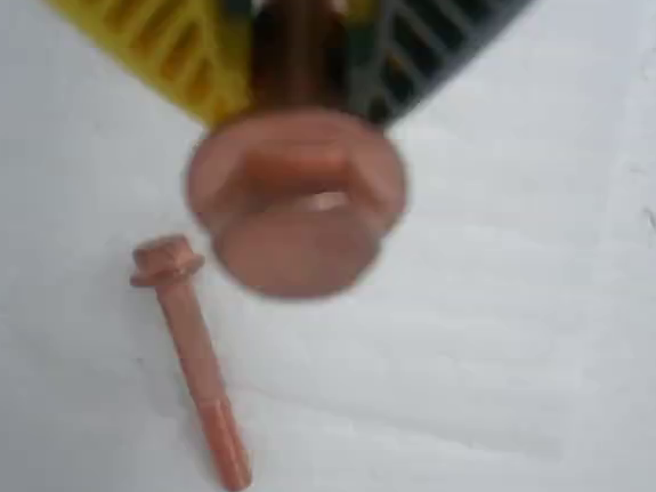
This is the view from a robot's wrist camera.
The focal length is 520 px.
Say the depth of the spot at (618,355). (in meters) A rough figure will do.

Approximately 0.27 m.

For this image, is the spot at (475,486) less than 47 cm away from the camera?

Yes.

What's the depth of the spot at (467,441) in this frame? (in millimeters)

Approximately 266 mm.

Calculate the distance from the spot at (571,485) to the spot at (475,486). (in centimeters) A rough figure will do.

Approximately 5 cm.

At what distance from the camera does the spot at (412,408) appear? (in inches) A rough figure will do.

Approximately 11 in.

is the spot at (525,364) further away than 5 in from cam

Yes.

